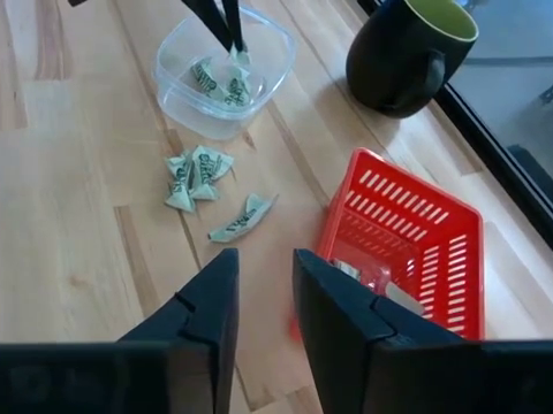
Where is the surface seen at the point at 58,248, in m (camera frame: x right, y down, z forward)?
(-0.139, 0.027, 0.225)

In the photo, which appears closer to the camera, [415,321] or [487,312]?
[415,321]

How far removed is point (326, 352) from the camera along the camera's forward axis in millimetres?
86

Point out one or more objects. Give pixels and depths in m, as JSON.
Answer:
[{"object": "red bin", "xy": [404, 239], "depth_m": 0.336}]

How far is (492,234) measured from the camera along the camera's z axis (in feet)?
1.28

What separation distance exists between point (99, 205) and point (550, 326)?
38.8 centimetres

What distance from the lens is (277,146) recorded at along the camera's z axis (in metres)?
0.34

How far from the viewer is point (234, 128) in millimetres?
333

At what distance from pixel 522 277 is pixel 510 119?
2.38 metres

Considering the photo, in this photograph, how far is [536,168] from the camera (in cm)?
216.7

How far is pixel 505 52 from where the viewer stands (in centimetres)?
284.4

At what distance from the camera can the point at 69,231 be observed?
0.766 feet

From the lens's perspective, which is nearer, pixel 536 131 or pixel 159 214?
pixel 159 214

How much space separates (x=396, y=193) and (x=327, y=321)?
24.2 centimetres

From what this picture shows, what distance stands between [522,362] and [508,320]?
13.91 inches

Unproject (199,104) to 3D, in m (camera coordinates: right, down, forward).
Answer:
(-0.059, -0.079, 0.285)

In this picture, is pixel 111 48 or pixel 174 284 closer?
pixel 174 284

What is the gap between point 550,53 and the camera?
10.137 ft
